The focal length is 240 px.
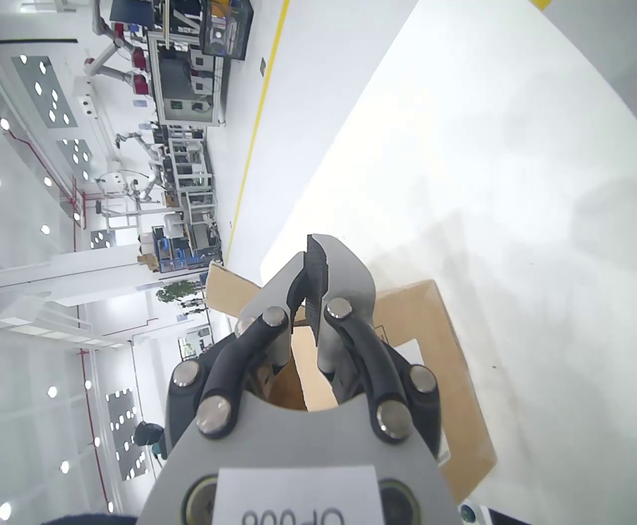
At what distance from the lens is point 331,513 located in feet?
0.142

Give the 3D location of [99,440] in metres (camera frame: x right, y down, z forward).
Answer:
(-5.018, 4.361, 5.315)

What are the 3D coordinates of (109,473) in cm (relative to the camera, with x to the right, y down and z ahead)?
(-468.6, 506.7, 513.6)

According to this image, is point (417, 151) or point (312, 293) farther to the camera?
point (417, 151)

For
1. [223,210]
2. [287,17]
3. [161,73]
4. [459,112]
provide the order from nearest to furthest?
1. [459,112]
2. [287,17]
3. [161,73]
4. [223,210]

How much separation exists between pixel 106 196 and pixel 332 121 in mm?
6609

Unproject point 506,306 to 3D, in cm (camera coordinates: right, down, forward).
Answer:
(19.7, 4.9, 23.0)

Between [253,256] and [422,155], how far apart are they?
10.815ft

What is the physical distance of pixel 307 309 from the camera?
12.4 centimetres

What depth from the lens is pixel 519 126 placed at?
192mm

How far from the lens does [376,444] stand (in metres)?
0.055

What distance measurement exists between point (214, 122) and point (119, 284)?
13.111 feet

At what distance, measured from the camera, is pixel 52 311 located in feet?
15.451

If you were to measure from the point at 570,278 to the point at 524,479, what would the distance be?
0.236 metres

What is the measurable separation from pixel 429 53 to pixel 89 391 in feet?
27.952

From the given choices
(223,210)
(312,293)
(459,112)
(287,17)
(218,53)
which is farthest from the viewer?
(223,210)

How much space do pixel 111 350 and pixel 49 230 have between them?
3356mm

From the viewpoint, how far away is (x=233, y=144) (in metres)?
3.269

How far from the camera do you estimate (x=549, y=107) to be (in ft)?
0.561

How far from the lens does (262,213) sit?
9.179 ft

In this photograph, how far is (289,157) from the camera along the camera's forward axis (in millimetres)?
1952

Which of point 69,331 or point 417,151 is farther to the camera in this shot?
point 69,331

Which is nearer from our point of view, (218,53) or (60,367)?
(218,53)
